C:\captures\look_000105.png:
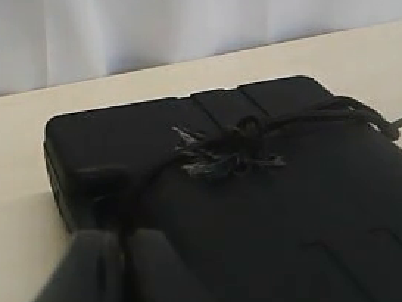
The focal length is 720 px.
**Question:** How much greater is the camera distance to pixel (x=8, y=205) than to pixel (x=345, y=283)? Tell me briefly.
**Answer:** 16.4 centimeters, approximately.

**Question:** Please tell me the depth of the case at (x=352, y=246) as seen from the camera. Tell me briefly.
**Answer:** Roughly 39.5 centimeters from the viewpoint.

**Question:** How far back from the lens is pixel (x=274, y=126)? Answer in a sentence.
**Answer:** It's roughly 50.0 centimeters from the lens.

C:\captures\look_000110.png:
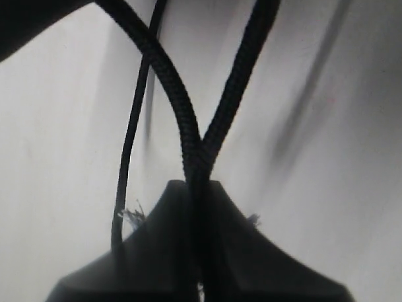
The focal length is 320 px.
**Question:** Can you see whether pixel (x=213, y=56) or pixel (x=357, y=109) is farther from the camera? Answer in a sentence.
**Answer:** That's pixel (x=213, y=56).

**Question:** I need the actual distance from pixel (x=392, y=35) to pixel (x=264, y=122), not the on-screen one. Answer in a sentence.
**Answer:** It comes to 9.9 centimeters.

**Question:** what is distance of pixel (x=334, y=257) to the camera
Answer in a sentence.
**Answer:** Pixel (x=334, y=257) sits about 25.1 centimeters away.

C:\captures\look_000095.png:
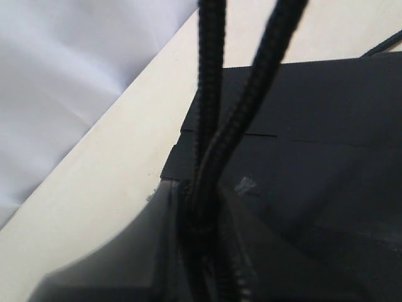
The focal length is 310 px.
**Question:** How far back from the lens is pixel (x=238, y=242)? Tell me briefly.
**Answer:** About 7.4 centimeters from the camera.

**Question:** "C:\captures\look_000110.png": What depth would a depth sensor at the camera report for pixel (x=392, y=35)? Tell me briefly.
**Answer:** Depth: 20.2 centimeters.

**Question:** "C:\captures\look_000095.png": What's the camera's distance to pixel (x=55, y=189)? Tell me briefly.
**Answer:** Estimated at 40.9 centimeters.

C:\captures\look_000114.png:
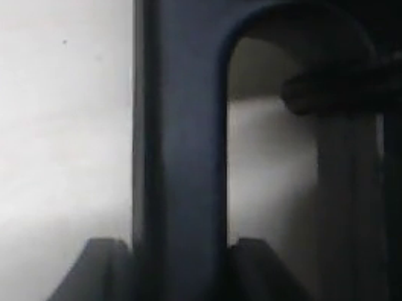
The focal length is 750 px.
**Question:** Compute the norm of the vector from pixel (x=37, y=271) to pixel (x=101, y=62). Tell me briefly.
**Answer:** Estimated: 5.6 centimeters.

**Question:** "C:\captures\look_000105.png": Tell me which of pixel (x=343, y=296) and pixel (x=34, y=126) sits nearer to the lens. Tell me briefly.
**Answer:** Pixel (x=343, y=296), it seems.

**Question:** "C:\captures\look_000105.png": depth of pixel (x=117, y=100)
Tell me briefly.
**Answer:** Depth: 70.1 centimeters.

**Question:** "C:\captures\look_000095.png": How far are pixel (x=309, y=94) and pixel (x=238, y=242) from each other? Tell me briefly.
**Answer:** Around 14.4 centimeters.

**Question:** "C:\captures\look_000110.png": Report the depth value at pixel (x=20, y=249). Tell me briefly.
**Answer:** About 42.9 centimeters from the camera.

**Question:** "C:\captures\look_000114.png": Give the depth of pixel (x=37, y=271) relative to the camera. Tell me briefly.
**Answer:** Close to 18.8 centimeters.

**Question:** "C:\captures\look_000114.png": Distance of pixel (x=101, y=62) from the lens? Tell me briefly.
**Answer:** Somewhere near 19.7 centimeters.

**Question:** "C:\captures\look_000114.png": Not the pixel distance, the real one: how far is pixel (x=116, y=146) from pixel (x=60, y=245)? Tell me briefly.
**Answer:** Straight line: 2.9 centimeters.

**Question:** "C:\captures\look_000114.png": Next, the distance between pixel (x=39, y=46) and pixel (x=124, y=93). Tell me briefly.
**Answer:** About 2.6 centimeters apart.

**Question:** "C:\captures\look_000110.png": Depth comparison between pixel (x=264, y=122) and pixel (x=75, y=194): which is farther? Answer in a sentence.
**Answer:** Pixel (x=75, y=194) is more distant.

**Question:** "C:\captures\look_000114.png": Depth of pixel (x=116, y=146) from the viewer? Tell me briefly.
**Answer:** About 19.3 centimeters from the camera.

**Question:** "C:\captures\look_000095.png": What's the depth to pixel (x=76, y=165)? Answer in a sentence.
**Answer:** I'd say 41.5 centimeters.

